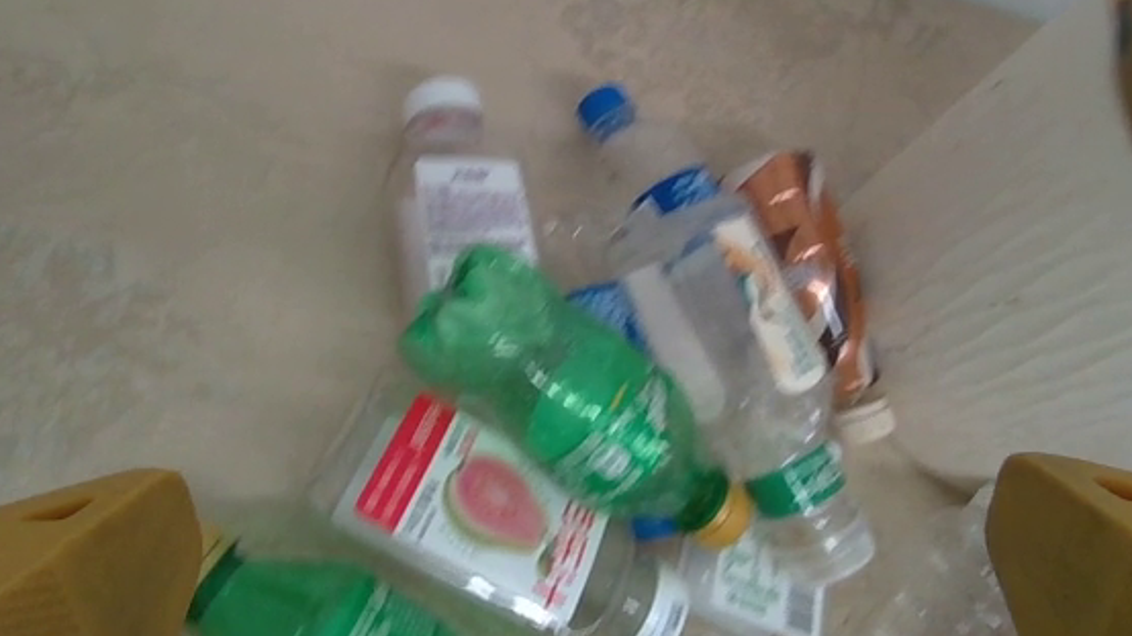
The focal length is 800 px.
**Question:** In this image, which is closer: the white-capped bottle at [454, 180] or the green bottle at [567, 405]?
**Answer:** the green bottle

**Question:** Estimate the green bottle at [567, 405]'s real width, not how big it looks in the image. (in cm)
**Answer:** 5.8 cm

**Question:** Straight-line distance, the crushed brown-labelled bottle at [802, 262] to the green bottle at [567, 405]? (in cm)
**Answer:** 19.1 cm

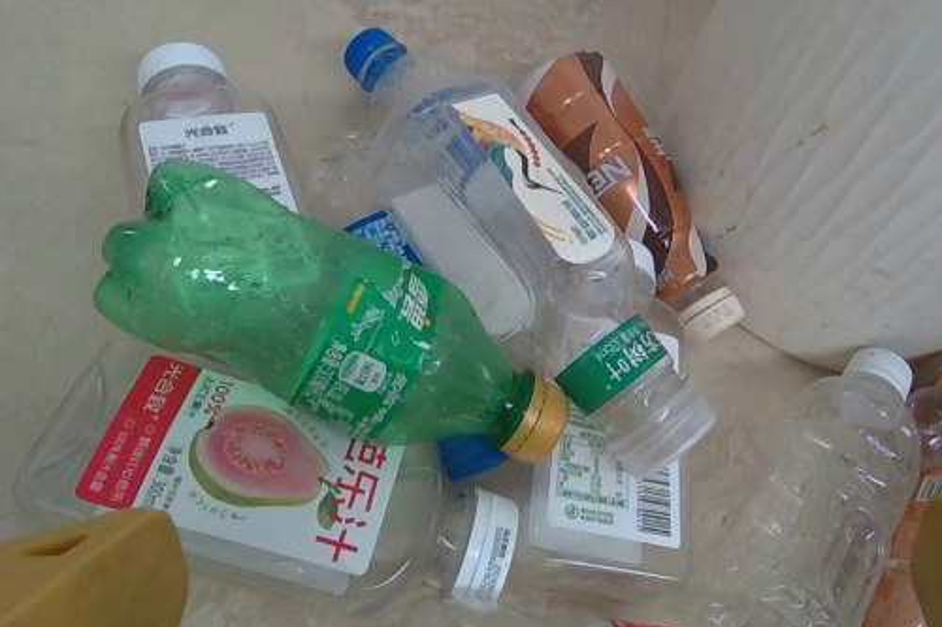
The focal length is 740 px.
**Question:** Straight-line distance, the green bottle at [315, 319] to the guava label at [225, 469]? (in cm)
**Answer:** 6.0 cm

